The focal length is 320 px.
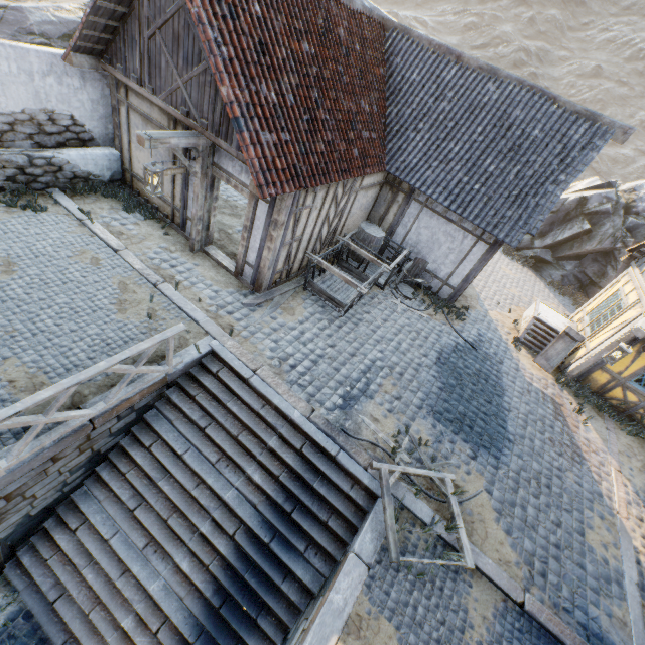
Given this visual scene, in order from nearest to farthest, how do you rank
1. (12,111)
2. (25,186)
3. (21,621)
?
1. (21,621)
2. (12,111)
3. (25,186)

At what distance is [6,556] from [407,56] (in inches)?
602

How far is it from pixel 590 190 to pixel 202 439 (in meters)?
20.9

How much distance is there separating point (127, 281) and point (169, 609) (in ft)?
20.7

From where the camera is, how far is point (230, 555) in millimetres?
5668

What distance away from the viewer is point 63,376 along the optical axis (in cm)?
540

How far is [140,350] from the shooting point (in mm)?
4918

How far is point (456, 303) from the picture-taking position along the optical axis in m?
11.6

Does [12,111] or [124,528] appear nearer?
[124,528]

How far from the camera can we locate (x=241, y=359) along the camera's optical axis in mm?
6762

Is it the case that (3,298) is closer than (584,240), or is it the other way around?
(3,298)

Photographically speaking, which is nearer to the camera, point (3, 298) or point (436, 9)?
point (3, 298)

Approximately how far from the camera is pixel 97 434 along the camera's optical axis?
5.58 m

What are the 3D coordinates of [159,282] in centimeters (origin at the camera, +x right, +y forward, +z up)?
(-377, 747, 92)

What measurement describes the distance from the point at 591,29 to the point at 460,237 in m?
91.8

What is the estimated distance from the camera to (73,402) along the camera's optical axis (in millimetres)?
5172

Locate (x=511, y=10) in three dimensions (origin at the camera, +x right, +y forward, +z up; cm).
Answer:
(3662, 6250, 6045)

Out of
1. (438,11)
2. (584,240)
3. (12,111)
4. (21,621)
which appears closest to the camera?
(21,621)

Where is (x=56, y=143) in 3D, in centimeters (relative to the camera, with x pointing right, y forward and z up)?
(-684, 831, 461)

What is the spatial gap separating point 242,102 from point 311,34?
3.29 metres

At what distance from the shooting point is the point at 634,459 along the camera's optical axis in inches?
351

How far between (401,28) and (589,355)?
11550 millimetres

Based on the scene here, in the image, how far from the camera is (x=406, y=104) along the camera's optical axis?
383 inches
